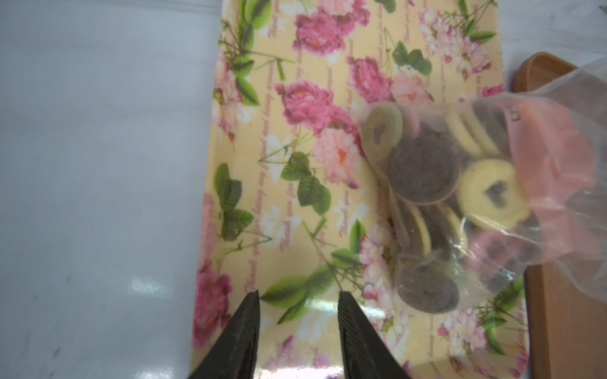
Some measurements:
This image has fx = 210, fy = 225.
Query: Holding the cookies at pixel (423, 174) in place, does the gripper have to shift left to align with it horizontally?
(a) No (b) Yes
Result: (a)
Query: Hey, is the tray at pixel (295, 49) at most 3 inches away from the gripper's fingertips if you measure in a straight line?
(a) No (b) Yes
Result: (a)
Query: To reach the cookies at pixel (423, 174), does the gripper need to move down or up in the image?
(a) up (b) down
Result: (a)
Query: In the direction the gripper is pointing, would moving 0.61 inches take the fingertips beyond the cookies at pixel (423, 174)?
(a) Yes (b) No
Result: (b)
